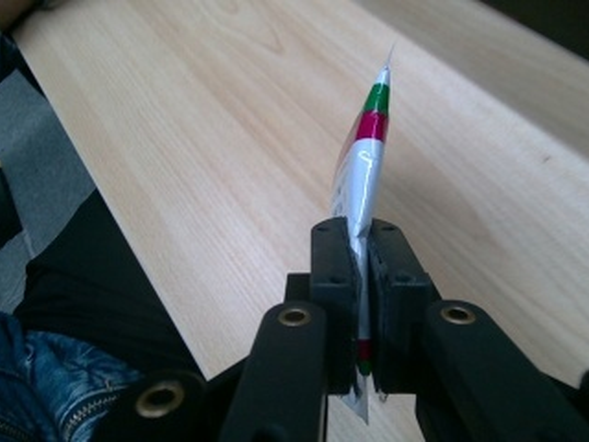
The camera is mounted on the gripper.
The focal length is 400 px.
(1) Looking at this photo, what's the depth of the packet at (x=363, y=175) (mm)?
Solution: around 95 millimeters
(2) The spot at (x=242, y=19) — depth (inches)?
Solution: around 9 inches
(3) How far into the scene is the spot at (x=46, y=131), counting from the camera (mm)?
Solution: around 1384 millimeters
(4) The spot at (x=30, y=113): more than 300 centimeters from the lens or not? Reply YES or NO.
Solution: NO
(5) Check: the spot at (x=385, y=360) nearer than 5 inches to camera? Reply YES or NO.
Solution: YES
